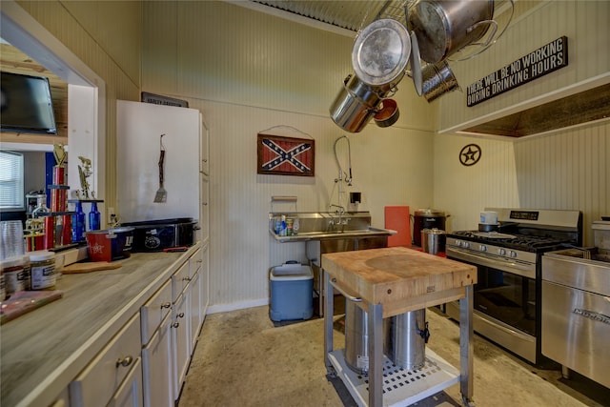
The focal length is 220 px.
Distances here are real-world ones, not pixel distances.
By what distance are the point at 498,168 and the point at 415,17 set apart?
2.41 m

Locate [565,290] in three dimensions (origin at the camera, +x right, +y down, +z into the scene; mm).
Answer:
(1776, 591, 1499)

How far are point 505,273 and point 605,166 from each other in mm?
1241

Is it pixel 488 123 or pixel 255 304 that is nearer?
pixel 488 123

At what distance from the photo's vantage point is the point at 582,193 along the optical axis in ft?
6.55

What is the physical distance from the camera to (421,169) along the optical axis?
11.9 ft

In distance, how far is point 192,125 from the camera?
6.32 ft

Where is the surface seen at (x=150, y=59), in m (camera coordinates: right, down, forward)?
(-1.67, -1.55, 2.37)

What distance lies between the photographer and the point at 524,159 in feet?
7.93

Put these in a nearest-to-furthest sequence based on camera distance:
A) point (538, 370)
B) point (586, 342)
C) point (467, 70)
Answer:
point (586, 342) → point (538, 370) → point (467, 70)

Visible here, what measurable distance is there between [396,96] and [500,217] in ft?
7.36

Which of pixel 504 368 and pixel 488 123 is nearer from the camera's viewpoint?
pixel 504 368

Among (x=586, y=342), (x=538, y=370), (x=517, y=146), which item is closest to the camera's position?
(x=586, y=342)

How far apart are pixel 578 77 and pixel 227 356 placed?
10.2ft

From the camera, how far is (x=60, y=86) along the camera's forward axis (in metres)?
1.52

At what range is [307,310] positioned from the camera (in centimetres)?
240

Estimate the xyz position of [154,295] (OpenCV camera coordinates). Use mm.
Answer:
(-690, 420, 1011)

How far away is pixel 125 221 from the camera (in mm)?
1777

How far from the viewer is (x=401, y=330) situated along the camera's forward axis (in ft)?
4.92

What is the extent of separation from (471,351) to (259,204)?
2.31 metres

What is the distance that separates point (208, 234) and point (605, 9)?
3366 millimetres

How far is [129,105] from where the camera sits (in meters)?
1.80

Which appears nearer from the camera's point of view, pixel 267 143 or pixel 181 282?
pixel 181 282
